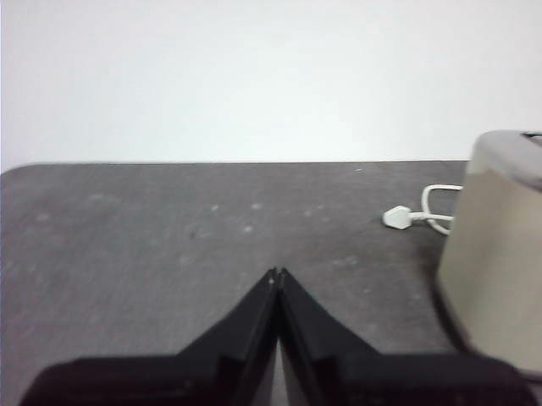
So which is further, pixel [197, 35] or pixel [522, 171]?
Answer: Pixel [197, 35]
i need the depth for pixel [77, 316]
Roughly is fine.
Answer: 15 in
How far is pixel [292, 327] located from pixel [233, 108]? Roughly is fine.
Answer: 27 in
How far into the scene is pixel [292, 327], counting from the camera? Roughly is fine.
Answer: 4 in
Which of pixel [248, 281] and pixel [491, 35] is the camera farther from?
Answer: Pixel [491, 35]
